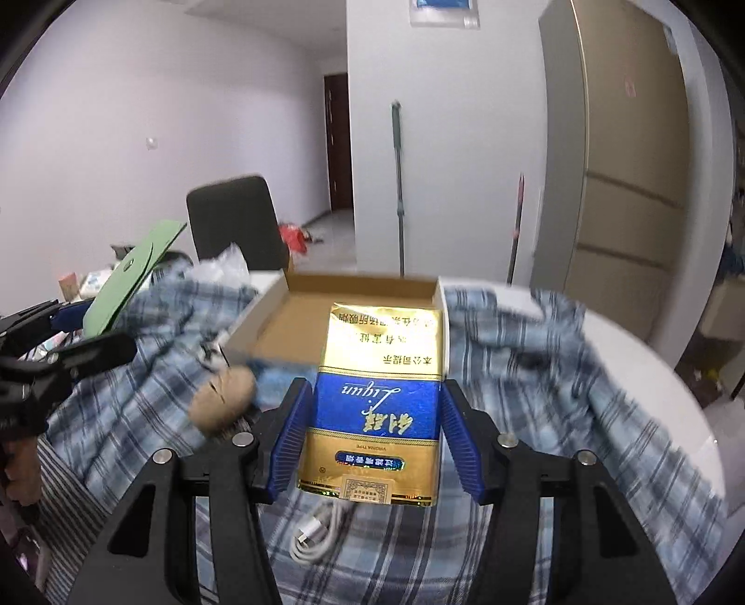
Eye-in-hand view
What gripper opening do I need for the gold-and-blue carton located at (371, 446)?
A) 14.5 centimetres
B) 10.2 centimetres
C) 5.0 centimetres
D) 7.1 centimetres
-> C
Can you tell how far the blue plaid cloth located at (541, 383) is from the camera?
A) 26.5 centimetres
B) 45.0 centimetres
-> A
